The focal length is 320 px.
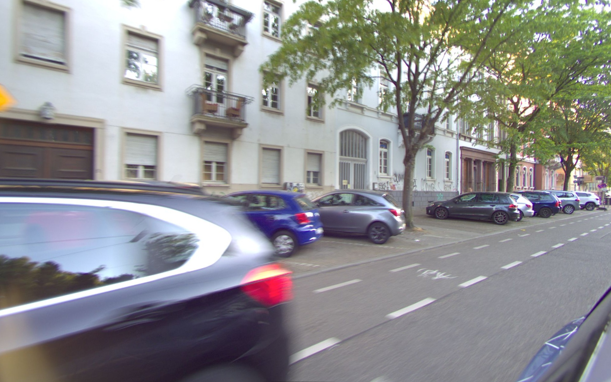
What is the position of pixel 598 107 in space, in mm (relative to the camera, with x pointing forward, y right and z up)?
(23429, 21508, 5904)

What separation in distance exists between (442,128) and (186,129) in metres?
18.5

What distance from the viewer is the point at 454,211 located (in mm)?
15949

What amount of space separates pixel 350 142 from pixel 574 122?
19563 mm

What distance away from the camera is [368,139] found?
17720mm

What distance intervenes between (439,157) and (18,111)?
22475mm

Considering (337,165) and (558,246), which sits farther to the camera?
(337,165)

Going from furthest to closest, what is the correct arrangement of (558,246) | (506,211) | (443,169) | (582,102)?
(582,102) → (443,169) → (506,211) → (558,246)

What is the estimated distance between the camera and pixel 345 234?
10292mm

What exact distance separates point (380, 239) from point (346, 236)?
1.32 m

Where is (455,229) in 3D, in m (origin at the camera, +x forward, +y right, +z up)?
(12.57, 5.91, -1.44)

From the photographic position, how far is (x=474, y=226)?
13458mm

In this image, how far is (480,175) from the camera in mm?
27524

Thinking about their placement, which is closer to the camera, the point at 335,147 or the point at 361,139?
the point at 335,147

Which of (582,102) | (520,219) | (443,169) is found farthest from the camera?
(582,102)

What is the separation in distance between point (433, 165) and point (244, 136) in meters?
15.2

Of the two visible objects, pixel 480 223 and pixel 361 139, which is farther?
pixel 361 139

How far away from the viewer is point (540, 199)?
19.5m

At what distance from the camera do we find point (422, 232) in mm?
11262

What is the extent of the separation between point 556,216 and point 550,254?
1577 cm

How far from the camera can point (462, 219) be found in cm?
1630

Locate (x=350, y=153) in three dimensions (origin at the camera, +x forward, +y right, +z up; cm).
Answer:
(1889, 267, 214)

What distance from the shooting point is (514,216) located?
1465cm
